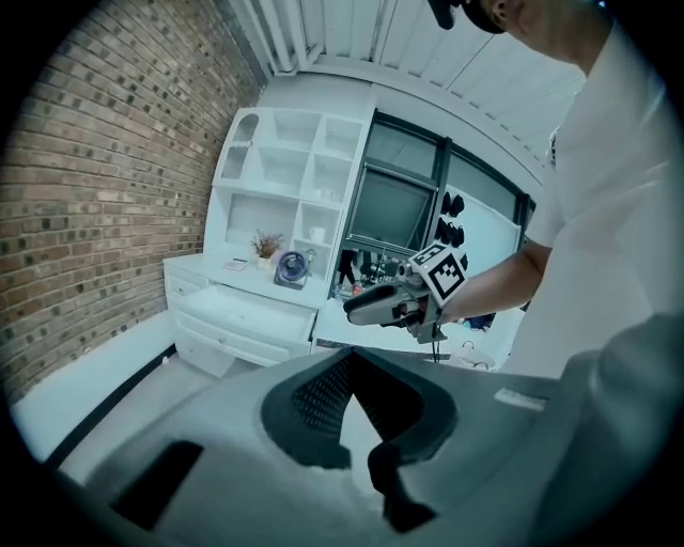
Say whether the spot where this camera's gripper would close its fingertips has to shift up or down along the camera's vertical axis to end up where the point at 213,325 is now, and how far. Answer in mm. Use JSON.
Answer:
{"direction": "down", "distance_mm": 138}

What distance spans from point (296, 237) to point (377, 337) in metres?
1.115

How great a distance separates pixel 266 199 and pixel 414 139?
1.828m

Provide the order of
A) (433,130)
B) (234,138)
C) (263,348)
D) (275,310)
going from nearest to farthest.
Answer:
(263,348) < (275,310) < (234,138) < (433,130)

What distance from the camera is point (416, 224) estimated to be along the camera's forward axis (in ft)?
5.695

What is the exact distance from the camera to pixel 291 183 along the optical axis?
114.1 centimetres

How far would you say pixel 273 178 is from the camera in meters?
1.124

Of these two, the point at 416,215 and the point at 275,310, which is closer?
the point at 275,310

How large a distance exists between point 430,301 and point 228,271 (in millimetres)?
1012

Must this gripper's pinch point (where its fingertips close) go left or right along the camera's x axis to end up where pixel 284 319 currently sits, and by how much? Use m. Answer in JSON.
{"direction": "left", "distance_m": 0.292}

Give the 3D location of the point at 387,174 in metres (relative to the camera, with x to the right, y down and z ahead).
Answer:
(0.444, -1.036, 1.544)

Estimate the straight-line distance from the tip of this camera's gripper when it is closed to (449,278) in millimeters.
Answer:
180

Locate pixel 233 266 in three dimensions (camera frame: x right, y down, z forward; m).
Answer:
(-0.697, -0.031, 0.884)

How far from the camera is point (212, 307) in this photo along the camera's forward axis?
0.642m

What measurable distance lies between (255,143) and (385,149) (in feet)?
4.582

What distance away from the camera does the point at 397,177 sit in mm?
1557

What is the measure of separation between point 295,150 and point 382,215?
108.8 centimetres

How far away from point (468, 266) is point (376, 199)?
4.841 feet

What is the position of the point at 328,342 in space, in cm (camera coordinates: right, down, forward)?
(-16.4, 68.0, 146.1)

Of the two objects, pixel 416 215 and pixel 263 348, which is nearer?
pixel 263 348

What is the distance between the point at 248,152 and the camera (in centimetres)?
85.4

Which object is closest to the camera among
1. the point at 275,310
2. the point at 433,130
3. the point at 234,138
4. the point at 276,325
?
the point at 276,325

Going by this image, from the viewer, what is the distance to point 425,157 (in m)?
1.613

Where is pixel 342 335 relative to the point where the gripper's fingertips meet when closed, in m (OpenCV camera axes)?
(-0.039, 0.555, 1.342)

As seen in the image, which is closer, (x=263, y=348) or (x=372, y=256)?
(x=263, y=348)

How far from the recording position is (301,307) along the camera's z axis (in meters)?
0.742

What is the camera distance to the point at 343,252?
5.713 feet
